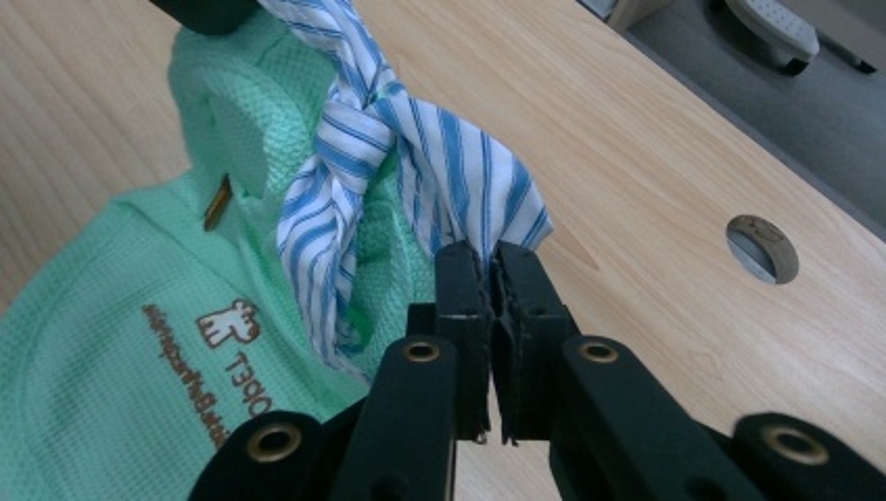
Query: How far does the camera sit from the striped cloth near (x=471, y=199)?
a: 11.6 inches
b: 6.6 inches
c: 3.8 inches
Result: c: 3.8 inches
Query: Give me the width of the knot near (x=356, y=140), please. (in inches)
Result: 0.6 inches
